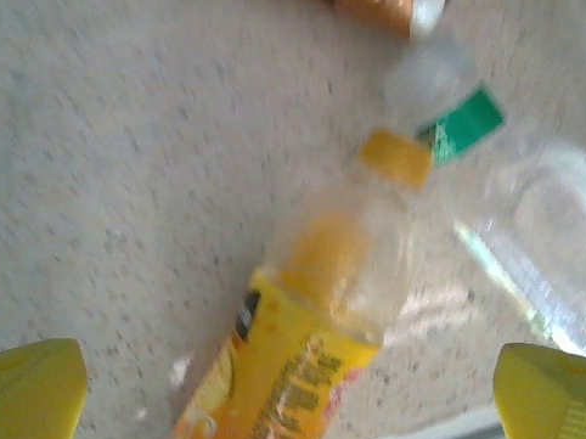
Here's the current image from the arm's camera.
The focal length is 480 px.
(1) Left or right: which lateral move takes the gripper toward the yellow-labelled bottle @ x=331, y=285?
Solution: Right.
(2) If the gripper wants to line up with the yellow label, which way should it move laterally?
Solution: Left.
(3) On screen, must the yellow-labelled bottle move down or up to reach the yellow label?
Solution: Down.
(4) Advancing 30 millimetres: do the gripper fingertips pass the yellow label?
Solution: No.
(5) After the gripper moves 150 millimetres in its pointing direction, are the fingertips beyond the point level with the yellow-labelled bottle?
Solution: Yes.
